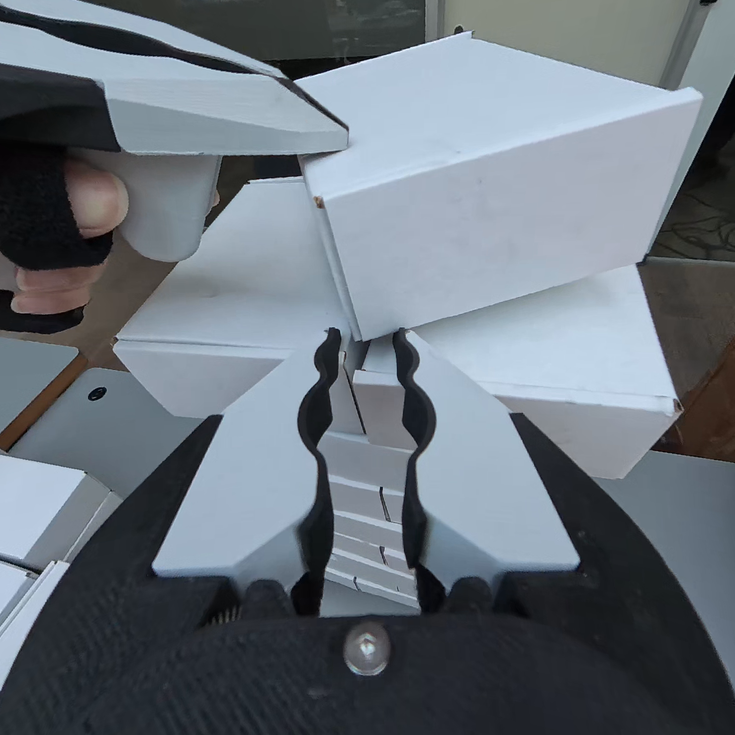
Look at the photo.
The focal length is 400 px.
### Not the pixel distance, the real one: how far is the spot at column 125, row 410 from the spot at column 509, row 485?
~86.0 centimetres

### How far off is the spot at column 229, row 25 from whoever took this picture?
~192.4 centimetres

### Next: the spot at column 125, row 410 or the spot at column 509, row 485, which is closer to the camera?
The spot at column 509, row 485

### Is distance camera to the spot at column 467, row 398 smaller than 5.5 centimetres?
No

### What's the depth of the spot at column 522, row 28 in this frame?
~162.5 centimetres

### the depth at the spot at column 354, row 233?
~11.4 centimetres

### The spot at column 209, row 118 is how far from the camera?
~10.4 centimetres

